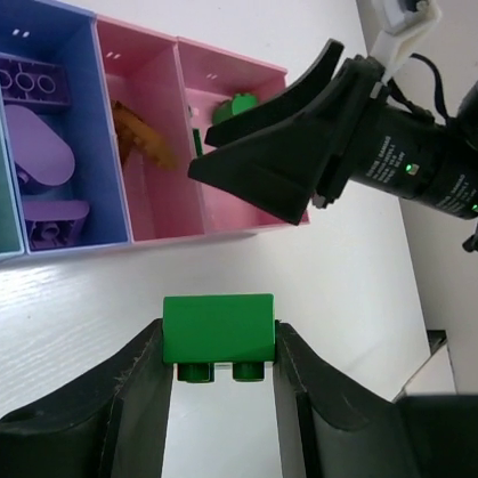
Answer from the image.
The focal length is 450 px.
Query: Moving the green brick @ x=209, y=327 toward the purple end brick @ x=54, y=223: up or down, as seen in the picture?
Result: up
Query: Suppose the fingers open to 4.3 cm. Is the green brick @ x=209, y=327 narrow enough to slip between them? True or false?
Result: true
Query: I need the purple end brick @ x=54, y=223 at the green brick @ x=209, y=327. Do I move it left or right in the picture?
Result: right
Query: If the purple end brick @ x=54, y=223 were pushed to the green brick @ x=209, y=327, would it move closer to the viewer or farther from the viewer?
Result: closer
